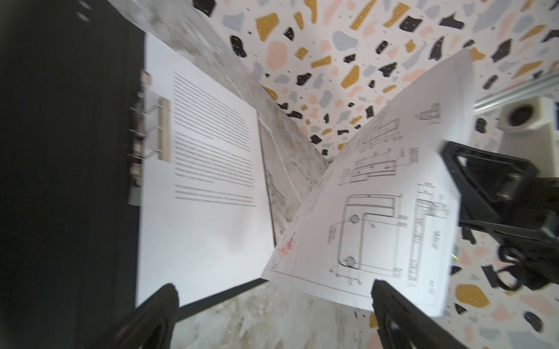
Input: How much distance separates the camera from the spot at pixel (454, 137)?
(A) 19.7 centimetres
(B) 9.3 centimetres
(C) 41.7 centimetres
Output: A
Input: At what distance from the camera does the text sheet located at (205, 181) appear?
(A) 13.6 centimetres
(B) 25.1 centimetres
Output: B
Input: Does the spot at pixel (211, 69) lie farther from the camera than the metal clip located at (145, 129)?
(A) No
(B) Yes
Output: B
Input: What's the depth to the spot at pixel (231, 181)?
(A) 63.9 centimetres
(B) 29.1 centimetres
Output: B
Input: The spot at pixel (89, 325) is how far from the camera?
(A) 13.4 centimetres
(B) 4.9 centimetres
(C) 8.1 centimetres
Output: A
